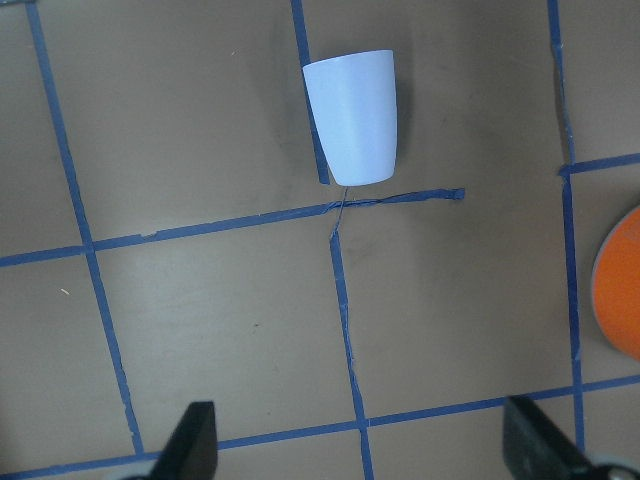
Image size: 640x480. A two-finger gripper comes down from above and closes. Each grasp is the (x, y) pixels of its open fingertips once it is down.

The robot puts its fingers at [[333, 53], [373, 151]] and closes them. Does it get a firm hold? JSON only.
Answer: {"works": false, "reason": "finger_hits_object"}

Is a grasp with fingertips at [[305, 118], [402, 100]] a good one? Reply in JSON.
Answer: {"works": true}

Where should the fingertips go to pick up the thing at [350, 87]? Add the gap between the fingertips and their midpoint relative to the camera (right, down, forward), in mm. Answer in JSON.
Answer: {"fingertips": [[306, 132], [405, 116]], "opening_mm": 90, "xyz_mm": [31, -105, 416]}

